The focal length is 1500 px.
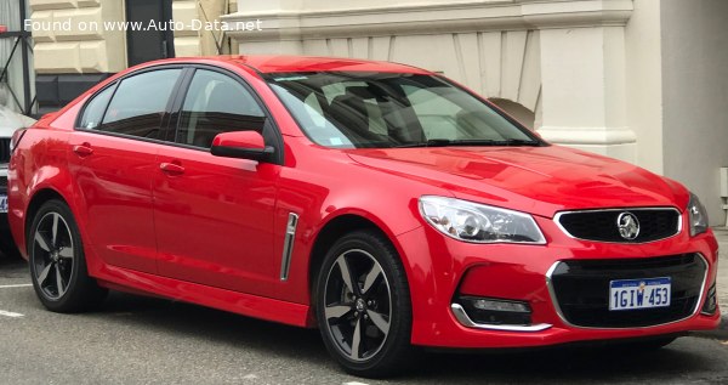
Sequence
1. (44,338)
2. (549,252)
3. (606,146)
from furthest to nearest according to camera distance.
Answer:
1. (606,146)
2. (44,338)
3. (549,252)

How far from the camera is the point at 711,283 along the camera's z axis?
272 inches

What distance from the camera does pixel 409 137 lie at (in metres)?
7.58

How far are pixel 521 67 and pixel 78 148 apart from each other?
5.98m

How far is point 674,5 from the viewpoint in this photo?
12562mm

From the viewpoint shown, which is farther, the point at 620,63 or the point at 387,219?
the point at 620,63

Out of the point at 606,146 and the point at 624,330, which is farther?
the point at 606,146

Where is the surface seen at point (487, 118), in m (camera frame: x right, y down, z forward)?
(0.67, -0.40, 8.16)

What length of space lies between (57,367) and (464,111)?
256 centimetres

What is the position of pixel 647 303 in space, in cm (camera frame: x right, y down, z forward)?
(123, 48, 651)

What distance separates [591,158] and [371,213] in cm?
144

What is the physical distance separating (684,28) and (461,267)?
6.97m

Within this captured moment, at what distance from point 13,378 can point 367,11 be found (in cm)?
858

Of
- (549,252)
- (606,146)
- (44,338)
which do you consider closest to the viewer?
(549,252)

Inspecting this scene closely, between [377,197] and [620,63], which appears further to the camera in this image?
[620,63]

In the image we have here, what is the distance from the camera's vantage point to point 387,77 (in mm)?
8234

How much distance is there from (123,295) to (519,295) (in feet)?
13.6

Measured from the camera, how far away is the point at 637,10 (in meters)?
12.6

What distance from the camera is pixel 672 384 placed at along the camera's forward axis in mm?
6723

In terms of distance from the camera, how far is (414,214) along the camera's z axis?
6.50 m

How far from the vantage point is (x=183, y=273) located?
7918 mm

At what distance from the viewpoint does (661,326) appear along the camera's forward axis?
6.61m

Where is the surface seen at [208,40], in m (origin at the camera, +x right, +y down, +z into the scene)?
(-1.83, -1.78, 17.58)
